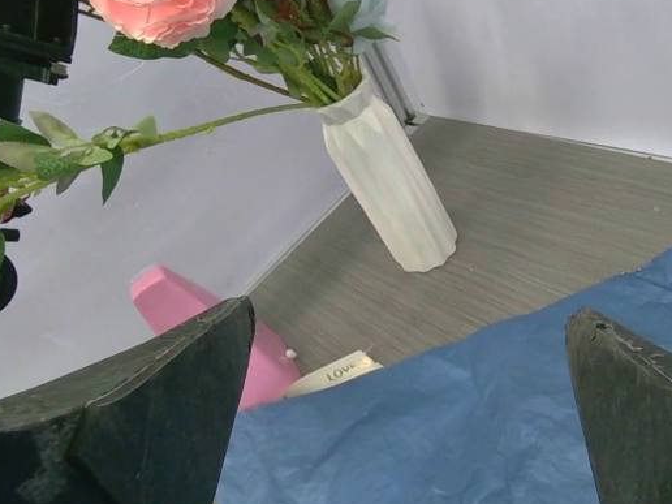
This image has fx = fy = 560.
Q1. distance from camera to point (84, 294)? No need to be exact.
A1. Close to 0.78 meters.

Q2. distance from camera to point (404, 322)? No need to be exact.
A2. Close to 0.63 meters.

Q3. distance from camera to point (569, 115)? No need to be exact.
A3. Close to 0.69 meters.

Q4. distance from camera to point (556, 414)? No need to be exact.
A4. Close to 0.47 meters.

